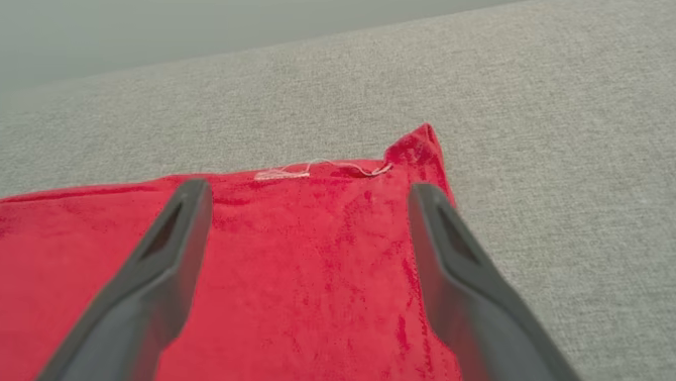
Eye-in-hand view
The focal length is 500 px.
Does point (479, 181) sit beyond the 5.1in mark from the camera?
yes
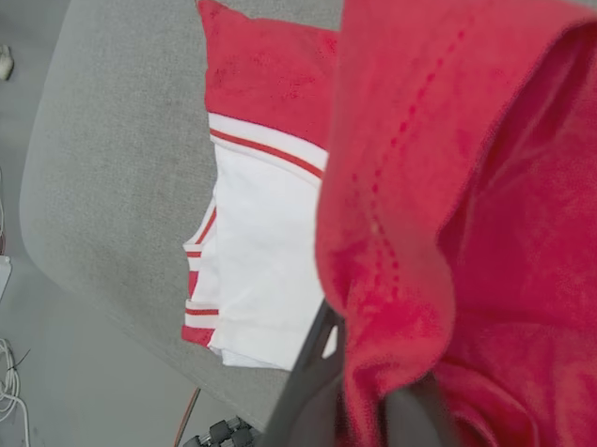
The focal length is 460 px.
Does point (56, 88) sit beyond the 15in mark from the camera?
yes
